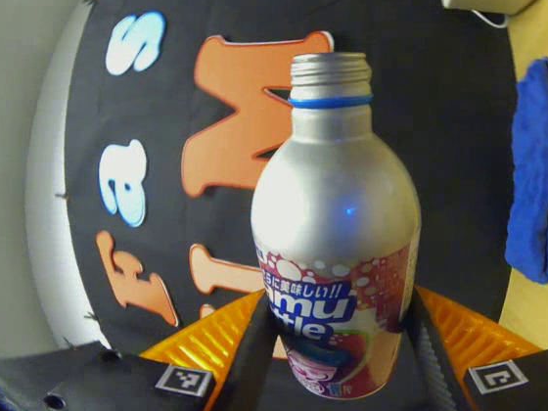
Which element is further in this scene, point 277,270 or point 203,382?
point 277,270

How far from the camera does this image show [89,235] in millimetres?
942

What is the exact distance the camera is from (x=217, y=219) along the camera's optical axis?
2.225 ft

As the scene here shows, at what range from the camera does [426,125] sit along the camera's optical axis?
18.51 inches

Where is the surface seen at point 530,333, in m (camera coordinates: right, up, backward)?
(0.354, -0.240, -0.311)

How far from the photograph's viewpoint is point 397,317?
11.9cm

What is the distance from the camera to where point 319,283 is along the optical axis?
10.2 centimetres

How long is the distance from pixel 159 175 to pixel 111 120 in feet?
0.882

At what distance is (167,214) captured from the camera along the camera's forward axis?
739mm

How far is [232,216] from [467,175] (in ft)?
1.540

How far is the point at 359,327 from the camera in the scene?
0.111 metres

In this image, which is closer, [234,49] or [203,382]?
[203,382]

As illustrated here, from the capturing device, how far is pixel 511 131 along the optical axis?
0.416m

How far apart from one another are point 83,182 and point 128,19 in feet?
1.913

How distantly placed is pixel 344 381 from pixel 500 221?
494 mm

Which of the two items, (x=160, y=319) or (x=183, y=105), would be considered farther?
(x=160, y=319)

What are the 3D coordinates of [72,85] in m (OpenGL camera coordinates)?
(-0.723, 0.414, -0.846)
